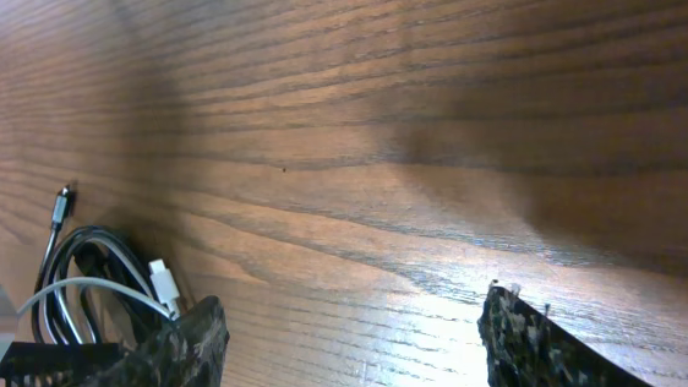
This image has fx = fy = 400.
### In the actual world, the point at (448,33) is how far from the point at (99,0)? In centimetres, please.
21.8 centimetres.

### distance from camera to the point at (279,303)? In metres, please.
0.178 metres.

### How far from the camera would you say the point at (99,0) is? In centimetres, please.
23.4 centimetres.

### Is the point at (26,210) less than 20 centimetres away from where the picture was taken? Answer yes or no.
No.

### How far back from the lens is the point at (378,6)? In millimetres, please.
140 millimetres.

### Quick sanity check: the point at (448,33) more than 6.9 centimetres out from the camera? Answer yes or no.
Yes.

